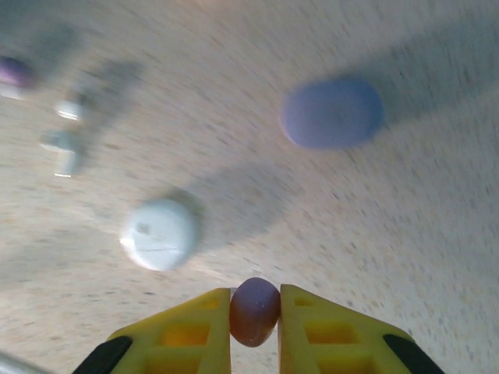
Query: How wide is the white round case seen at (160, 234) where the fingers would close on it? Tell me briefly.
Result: Roughly 0.050 m.
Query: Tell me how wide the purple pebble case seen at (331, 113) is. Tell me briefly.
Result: About 0.039 m, judging by the image.
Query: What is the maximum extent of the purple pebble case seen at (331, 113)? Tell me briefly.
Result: 0.059 m or so.
